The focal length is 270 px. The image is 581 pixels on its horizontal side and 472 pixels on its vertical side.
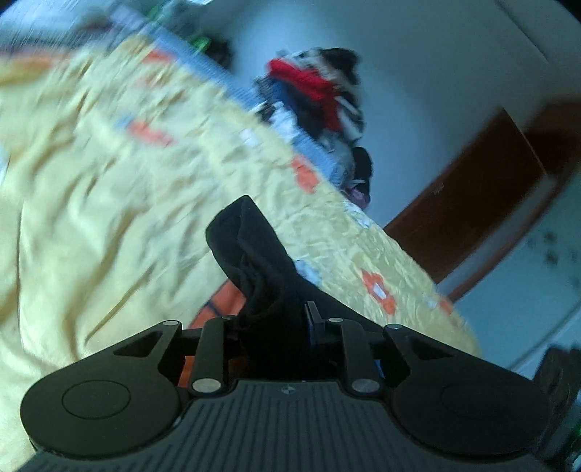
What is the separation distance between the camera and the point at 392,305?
1.503 ft

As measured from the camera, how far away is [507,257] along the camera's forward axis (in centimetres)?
131.2

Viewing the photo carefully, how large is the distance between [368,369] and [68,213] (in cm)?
20.8

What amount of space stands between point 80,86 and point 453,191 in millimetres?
2802

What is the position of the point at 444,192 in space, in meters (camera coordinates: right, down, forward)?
(1.537, -0.506, 2.296)

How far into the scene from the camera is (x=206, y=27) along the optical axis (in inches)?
73.29

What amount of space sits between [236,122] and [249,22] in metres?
2.447

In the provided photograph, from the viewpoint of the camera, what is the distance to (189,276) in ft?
0.673

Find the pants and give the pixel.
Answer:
(254, 254)

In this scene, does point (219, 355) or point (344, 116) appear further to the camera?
point (344, 116)

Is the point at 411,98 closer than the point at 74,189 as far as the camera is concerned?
No

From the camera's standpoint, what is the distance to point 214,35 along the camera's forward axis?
2031 millimetres

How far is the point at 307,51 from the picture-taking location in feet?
5.962

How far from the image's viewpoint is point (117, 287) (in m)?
0.151

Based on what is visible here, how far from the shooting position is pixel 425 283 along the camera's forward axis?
2.436ft

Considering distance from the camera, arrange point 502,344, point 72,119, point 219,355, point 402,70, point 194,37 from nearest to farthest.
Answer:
point 219,355 < point 72,119 < point 502,344 < point 194,37 < point 402,70

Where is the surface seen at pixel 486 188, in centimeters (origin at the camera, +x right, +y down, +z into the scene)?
(199.7, -56.6, 213.2)

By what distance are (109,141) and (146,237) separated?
0.135 meters
